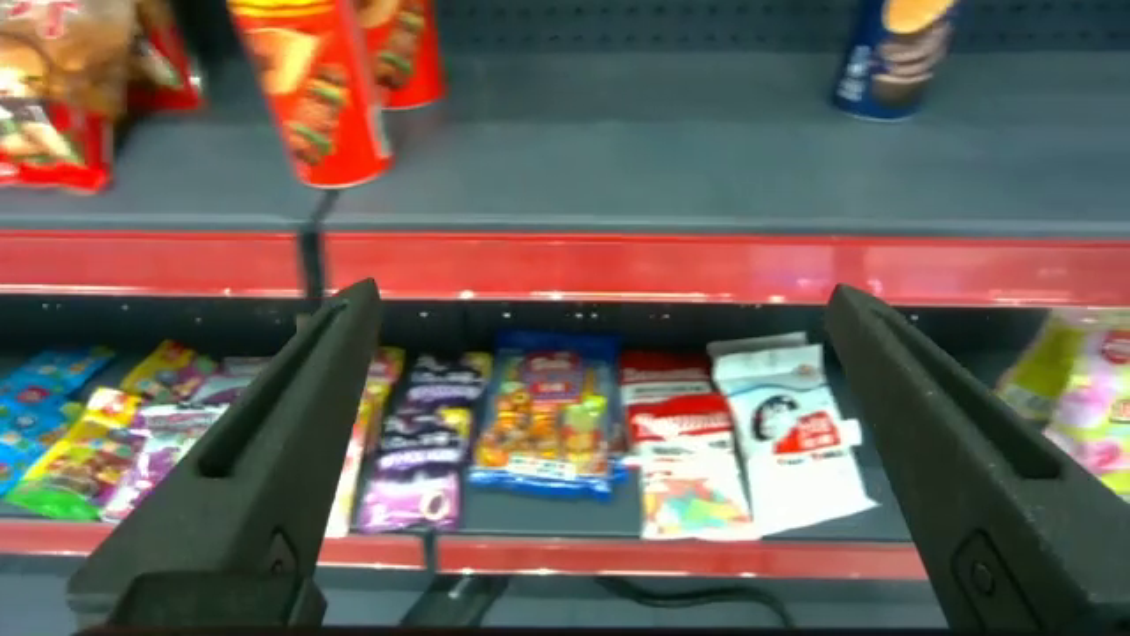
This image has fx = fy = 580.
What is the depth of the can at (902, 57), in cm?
39.8
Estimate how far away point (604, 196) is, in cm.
36.5
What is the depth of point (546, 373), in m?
0.749
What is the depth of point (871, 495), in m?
0.667
